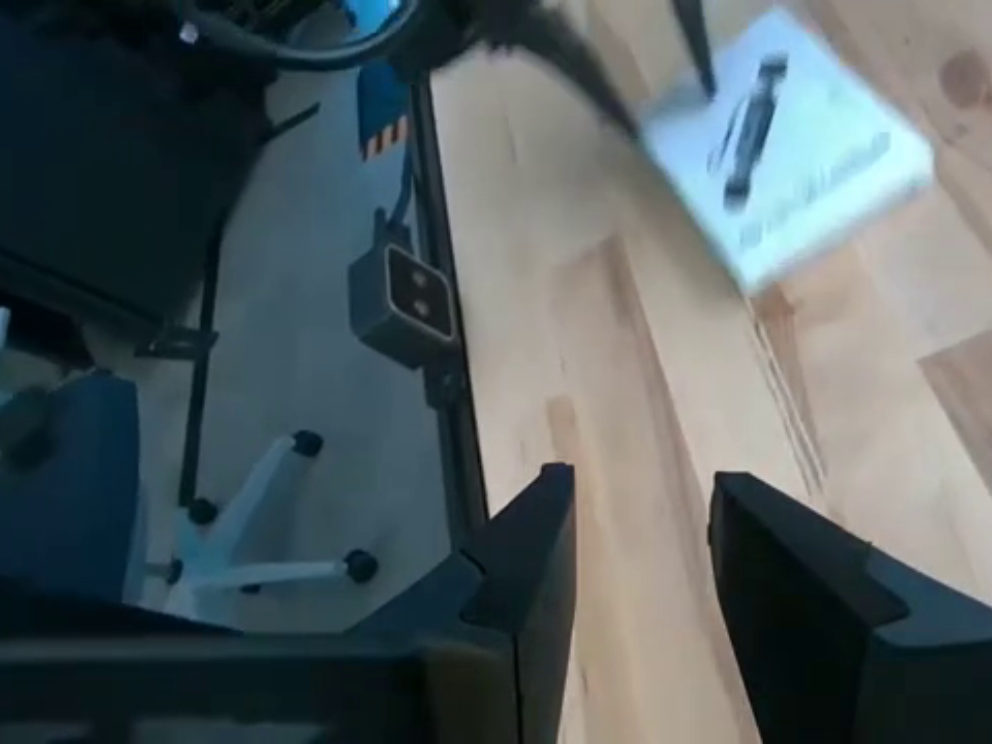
The straight-line distance between the gripper tips and the white box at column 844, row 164 is 0.20 m.
